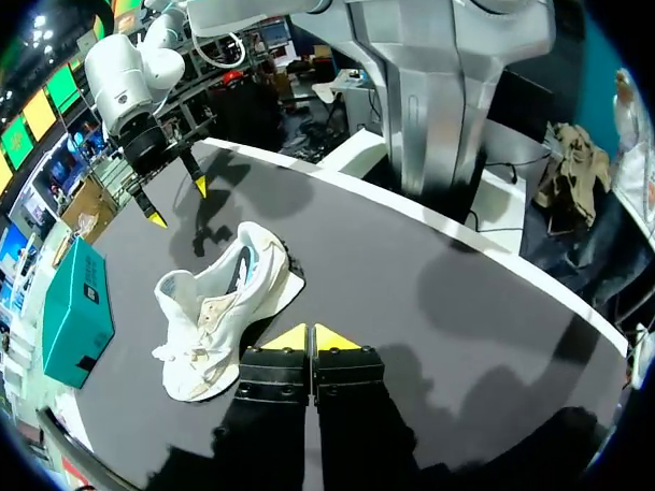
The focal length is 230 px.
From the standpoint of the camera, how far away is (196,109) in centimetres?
180.2

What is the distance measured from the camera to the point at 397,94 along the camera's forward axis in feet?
1.648

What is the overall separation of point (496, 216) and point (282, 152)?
6.212 feet

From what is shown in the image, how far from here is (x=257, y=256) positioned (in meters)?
0.274

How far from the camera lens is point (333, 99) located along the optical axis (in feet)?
5.901

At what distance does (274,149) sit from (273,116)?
0.385m

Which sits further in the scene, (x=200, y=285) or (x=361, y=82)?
(x=361, y=82)

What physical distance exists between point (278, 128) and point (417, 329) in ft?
8.035

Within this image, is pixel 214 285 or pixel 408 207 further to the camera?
pixel 408 207

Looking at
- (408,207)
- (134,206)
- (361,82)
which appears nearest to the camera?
(408,207)

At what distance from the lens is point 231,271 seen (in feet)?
0.981

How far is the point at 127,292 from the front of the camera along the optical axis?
40.2 centimetres

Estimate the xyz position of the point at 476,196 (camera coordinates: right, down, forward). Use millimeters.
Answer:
(530, -171, 666)

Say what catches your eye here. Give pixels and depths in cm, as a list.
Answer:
- shoe [224,306]: 24.0 cm

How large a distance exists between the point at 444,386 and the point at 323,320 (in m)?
0.193

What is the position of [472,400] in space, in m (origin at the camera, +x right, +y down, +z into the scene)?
(0.189, 0.200, 0.197)

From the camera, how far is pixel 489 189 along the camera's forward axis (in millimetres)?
673

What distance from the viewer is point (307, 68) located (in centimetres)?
366.6
